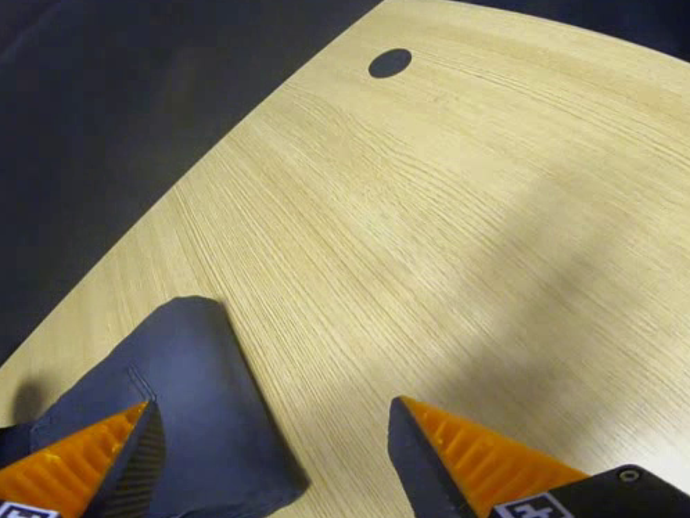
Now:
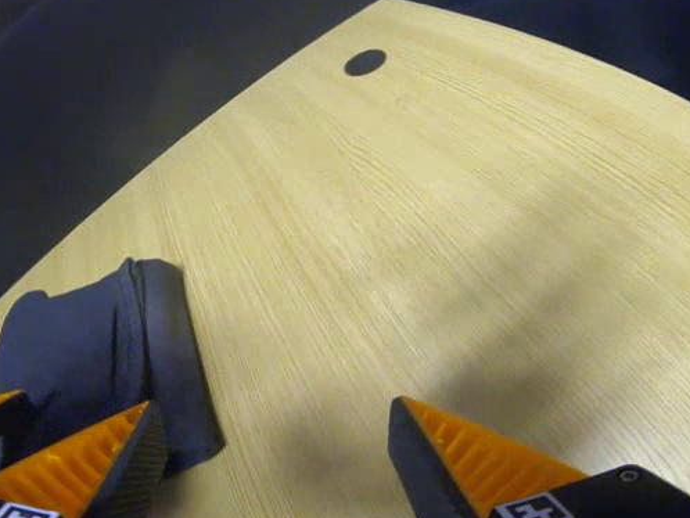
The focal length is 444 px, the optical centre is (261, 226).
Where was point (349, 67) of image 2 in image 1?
[374, 69]
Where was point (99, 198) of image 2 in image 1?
[118, 229]
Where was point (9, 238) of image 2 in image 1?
[27, 279]
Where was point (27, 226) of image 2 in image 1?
[45, 264]
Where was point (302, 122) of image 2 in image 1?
[335, 131]
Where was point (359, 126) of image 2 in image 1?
[400, 131]
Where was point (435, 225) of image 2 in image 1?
[509, 231]
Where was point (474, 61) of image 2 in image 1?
[508, 53]
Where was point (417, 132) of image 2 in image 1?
[466, 132]
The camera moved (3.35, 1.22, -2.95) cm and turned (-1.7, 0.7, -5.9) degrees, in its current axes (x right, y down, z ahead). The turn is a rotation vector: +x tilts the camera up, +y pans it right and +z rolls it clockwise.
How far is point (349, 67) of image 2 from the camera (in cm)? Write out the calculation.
Same point in image 1: (374, 69)
Lens distortion: too large to triangulate
Depth ≈ 44.9 cm
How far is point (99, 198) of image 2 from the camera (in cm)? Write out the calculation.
Same point in image 1: (118, 229)
Lens distortion: too large to triangulate
Depth ≈ 59.1 cm
